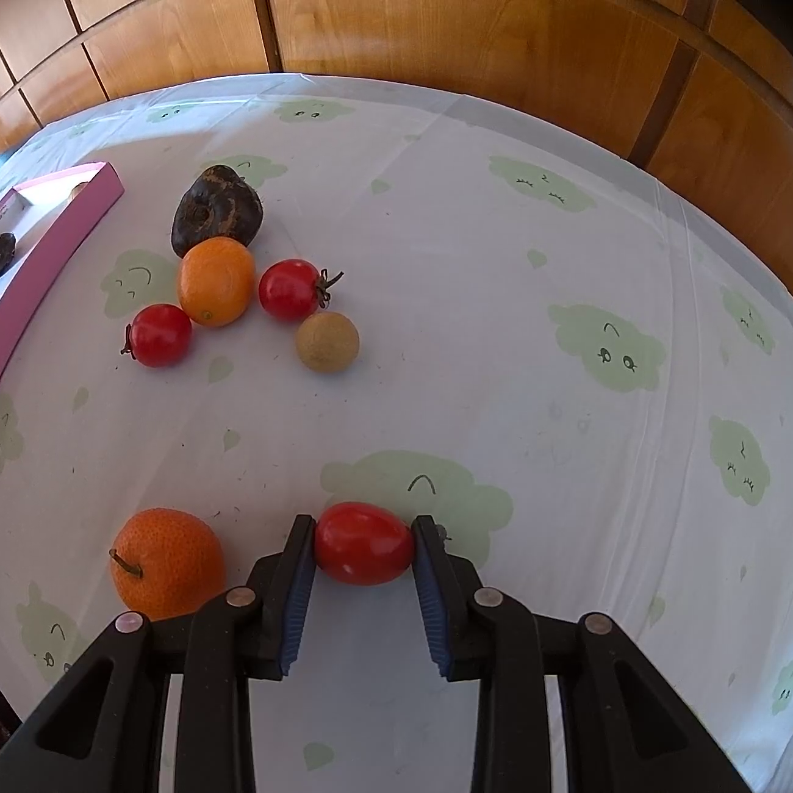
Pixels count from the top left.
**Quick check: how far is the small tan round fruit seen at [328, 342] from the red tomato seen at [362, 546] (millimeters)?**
The red tomato seen at [362, 546] lies at a distance from the small tan round fruit seen at [328, 342] of about 68mm.

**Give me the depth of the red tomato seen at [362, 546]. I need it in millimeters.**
The z-distance from the camera to the red tomato seen at [362, 546] is 104mm.

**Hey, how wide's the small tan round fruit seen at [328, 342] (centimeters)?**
A grasp on the small tan round fruit seen at [328, 342] requires a jaw opening of about 2.2cm.

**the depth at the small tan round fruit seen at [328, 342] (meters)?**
The small tan round fruit seen at [328, 342] appears at a camera distance of 0.127m.

